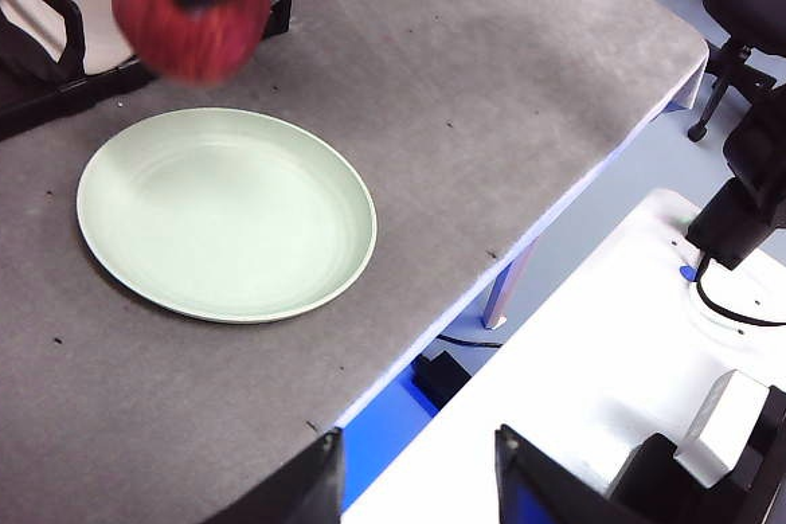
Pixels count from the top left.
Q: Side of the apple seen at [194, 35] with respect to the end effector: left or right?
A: Left
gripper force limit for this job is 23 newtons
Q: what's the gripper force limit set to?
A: 23 newtons
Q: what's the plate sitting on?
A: the plate is on a table with a grey covering.
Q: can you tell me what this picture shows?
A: a pale green plate sits on a grey-covered table with a blurry red round object above it, next to a white table with some black equipment on it.
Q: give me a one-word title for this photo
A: workspace
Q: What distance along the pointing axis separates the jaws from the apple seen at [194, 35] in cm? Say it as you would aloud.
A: Twenty-five centimetres
